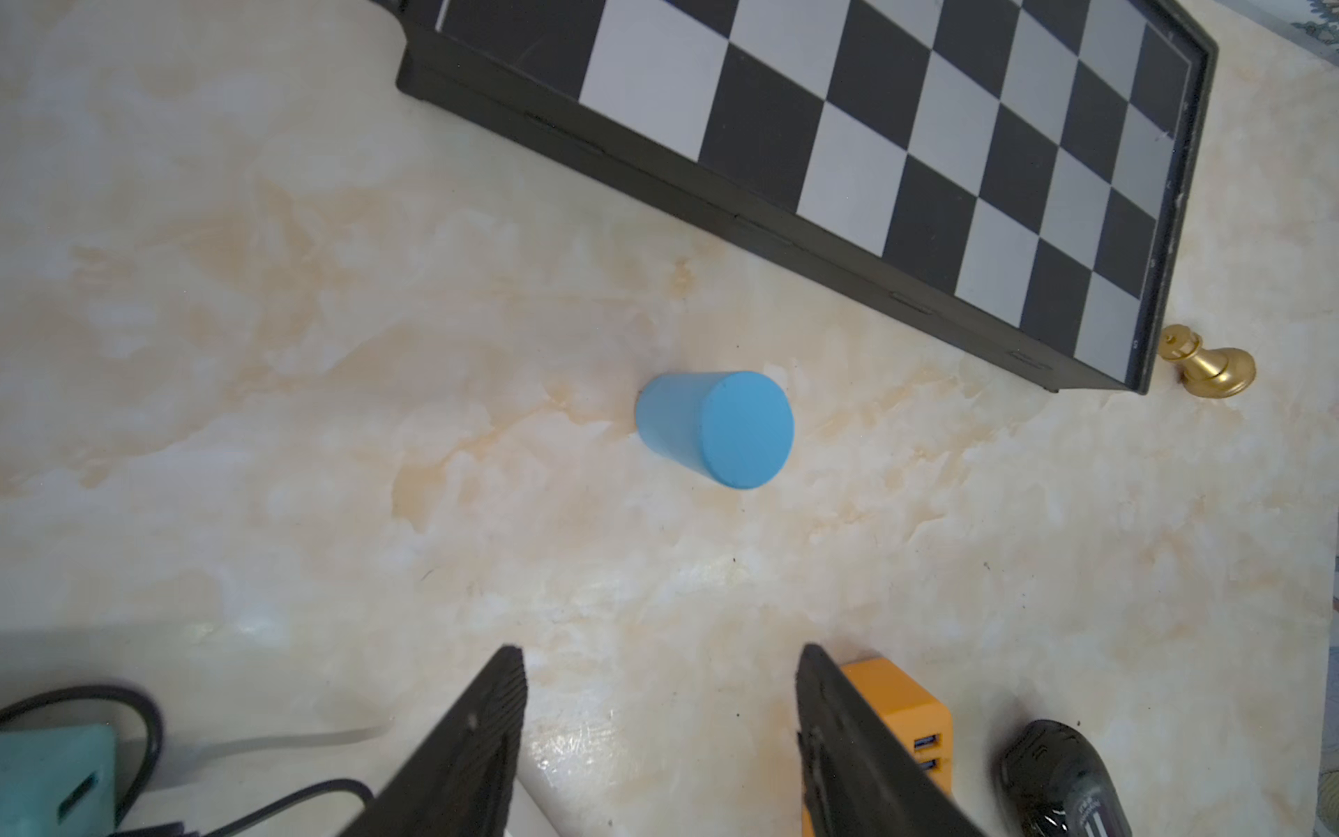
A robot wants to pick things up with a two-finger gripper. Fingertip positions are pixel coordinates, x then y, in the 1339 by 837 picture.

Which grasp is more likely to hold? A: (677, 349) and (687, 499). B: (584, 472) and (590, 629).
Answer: A

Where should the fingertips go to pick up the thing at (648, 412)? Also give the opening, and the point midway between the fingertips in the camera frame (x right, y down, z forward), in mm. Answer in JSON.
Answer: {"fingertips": [[686, 508], [712, 338]], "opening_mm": 52, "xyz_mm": [12, 4, 151]}

